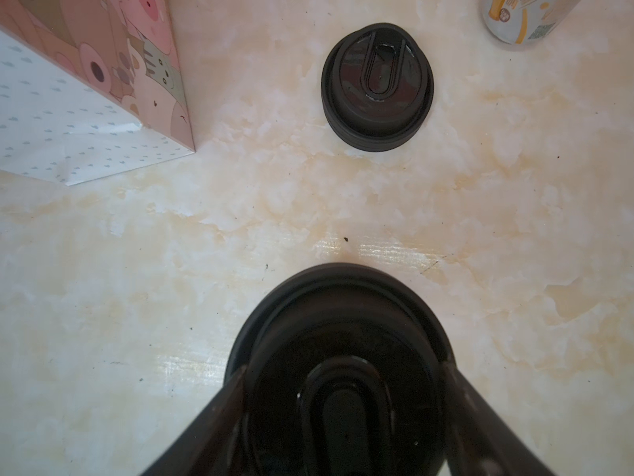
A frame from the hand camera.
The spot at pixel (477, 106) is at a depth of 8 inches.
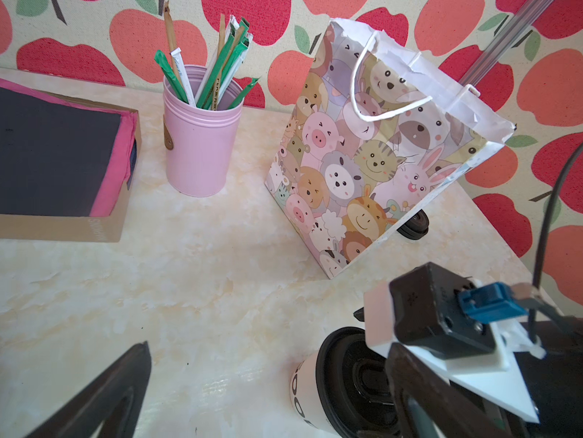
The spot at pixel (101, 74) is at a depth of 19 inches.
